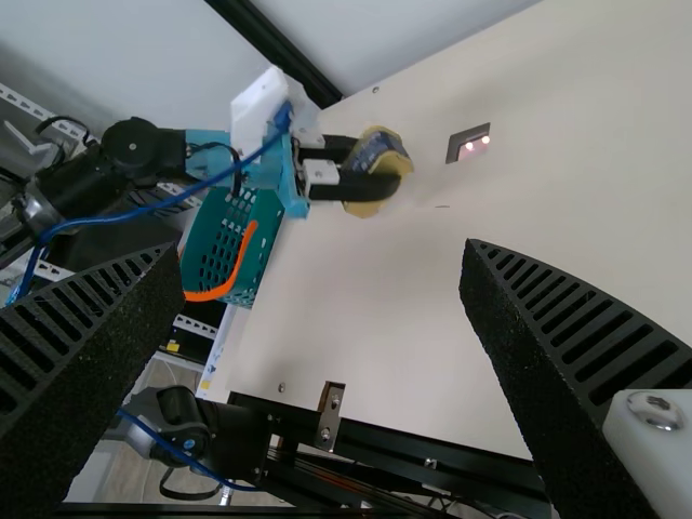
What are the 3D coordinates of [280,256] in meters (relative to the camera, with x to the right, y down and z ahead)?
(-0.122, -0.005, 0.783)

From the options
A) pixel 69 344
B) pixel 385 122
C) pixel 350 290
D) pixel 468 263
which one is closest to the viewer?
pixel 69 344

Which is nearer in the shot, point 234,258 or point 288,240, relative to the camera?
point 288,240

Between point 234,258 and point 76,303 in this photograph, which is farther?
point 234,258

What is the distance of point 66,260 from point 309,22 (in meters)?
0.940

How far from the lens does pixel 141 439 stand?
0.473 metres

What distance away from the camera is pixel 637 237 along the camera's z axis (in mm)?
380

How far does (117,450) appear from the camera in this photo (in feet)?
8.286

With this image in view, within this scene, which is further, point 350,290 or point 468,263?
point 350,290

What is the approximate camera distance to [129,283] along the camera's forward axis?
0.095m

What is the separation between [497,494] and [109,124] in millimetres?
1398

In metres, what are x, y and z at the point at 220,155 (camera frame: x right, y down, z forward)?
(-0.128, -0.105, 0.426)

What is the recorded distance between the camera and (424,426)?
44.4 centimetres

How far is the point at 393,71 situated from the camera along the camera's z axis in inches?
32.55

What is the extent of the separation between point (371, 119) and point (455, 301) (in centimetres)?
42.5

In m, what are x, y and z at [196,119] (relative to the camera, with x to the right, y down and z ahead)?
(-0.414, -0.384, 1.159)

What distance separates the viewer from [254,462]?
1.930 ft

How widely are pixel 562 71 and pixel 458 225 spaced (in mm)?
227

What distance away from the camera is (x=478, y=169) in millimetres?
546

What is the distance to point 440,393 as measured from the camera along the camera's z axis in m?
0.448

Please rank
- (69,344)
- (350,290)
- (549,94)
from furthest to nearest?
(350,290) → (549,94) → (69,344)

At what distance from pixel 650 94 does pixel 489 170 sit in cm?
17.6

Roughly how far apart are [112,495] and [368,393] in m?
2.532
